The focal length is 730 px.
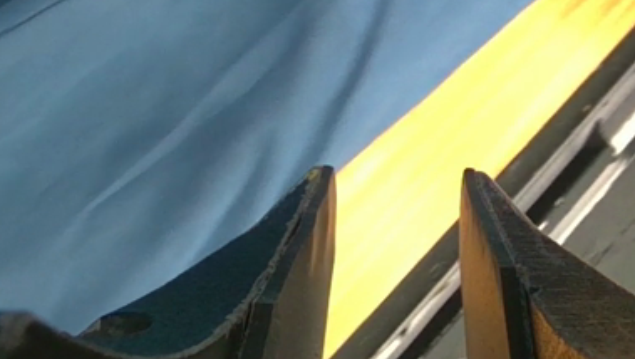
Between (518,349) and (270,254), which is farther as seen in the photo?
(270,254)

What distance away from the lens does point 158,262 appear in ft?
0.659

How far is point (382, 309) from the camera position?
11.08 inches

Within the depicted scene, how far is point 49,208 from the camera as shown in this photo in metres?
0.189

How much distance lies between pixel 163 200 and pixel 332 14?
0.222 feet

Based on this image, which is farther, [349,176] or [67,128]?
[349,176]

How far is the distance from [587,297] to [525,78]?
0.677ft

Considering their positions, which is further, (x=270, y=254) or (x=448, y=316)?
(x=448, y=316)

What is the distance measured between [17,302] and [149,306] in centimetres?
12.3

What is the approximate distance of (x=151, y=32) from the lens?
0.186 meters

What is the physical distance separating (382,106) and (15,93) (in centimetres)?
9.9

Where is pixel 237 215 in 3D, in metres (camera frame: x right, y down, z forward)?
(-0.021, 0.009, 0.204)

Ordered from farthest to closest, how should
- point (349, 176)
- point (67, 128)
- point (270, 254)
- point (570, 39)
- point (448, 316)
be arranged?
point (448, 316), point (570, 39), point (349, 176), point (67, 128), point (270, 254)

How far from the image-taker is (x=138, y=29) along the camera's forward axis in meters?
0.184

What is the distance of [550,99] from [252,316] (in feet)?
0.777

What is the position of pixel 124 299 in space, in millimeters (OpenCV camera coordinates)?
(-49, 31, 200)

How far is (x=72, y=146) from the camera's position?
187 mm

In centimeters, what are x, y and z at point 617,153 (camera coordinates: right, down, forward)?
(13.8, -1.1, 31.9)

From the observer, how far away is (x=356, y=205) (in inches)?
10.00

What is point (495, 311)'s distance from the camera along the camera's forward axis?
0.094 meters

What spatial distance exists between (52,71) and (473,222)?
0.111 meters

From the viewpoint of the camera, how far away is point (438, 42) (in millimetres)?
220

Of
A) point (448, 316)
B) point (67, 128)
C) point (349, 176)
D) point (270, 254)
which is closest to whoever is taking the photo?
point (270, 254)
